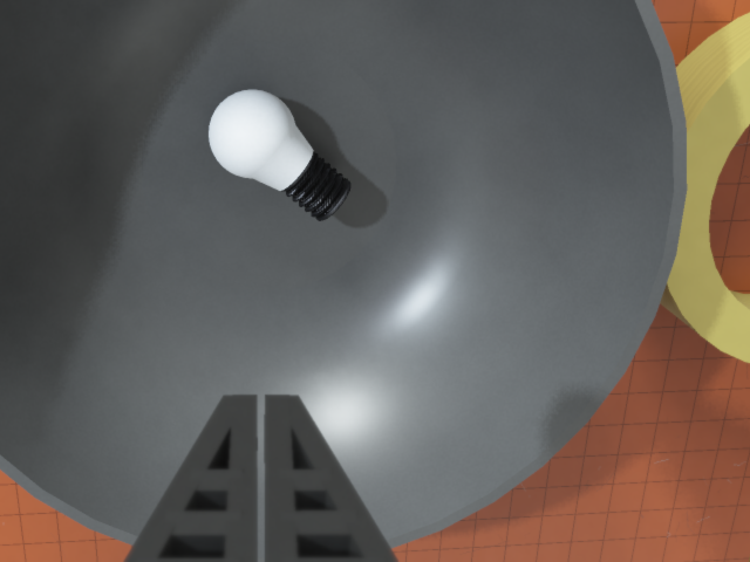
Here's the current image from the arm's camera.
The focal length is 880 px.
Is 80mm more than the distance from the fingertips to the point at 275,156? Format: JSON
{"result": false}
Give the horizontal offset in the image from the fingertips to the bulb. In mm, please. No need to be exact. Format: JSON Count right as positive.
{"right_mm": 3}
gripper axis vs the bowl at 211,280: inside 36mm? Format: JSON
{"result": false}
With respect to the gripper, is the point at 88,84 located on the left or on the right? Format: JSON
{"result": "left"}
For alignment with the point at 616,500, what lateral step should the arm take? In mm, please. No need to be exact. Format: JSON Positive means right.
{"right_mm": 120}
Along the gripper's pointing direction, would the bowl lie beyond a 60mm advance? Format: JSON
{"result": true}
